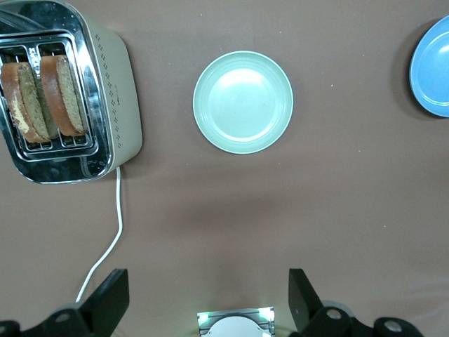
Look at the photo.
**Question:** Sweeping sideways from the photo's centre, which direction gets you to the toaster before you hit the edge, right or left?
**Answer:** left

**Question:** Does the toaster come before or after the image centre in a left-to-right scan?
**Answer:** before

